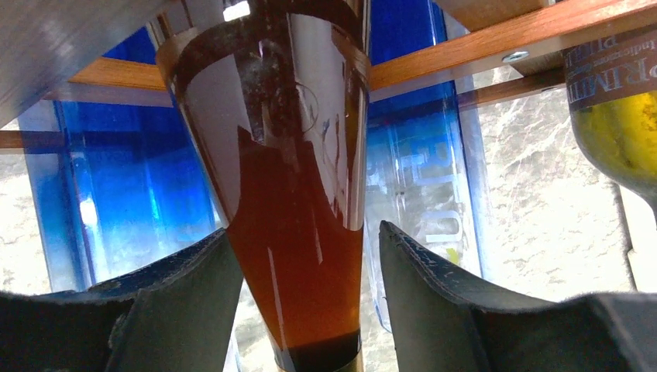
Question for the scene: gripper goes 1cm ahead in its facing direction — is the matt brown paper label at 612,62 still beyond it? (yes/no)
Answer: Yes.
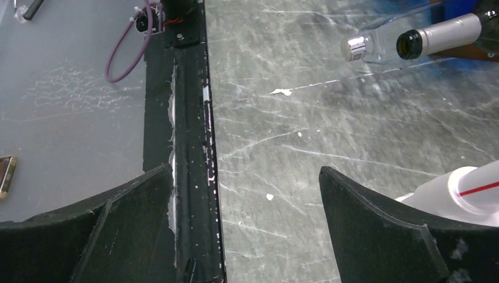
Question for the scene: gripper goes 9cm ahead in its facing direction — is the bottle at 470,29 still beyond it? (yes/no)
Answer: Yes.
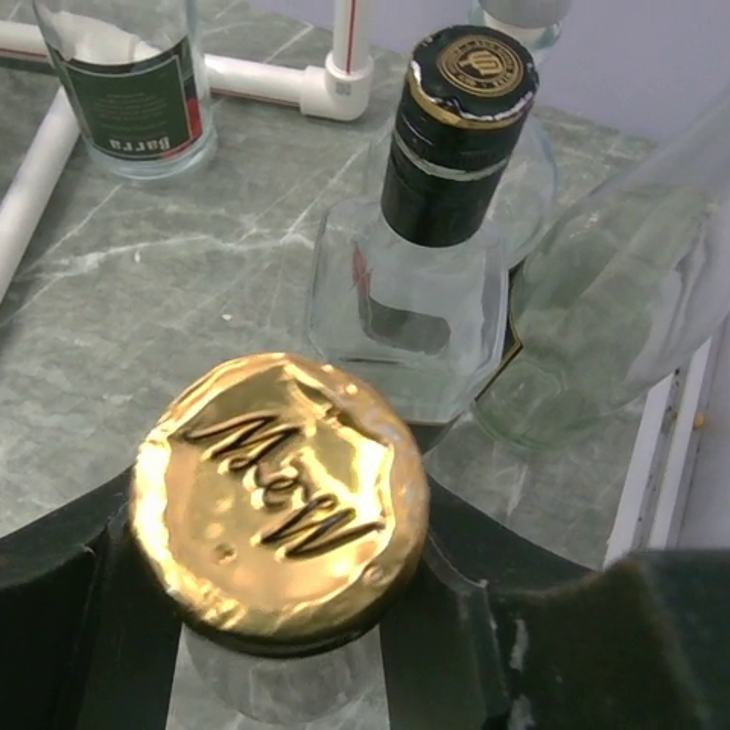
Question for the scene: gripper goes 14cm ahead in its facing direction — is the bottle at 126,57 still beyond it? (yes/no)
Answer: Yes.
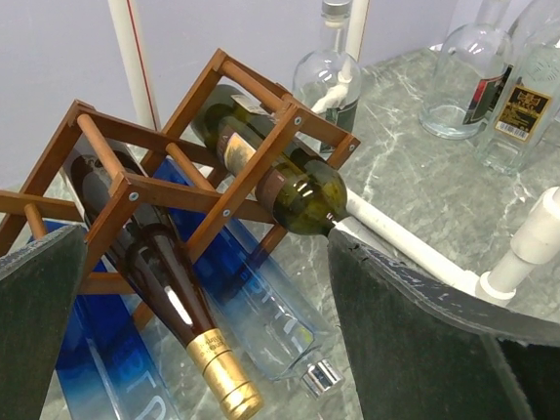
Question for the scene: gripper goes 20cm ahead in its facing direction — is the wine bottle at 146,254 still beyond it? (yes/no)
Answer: No.
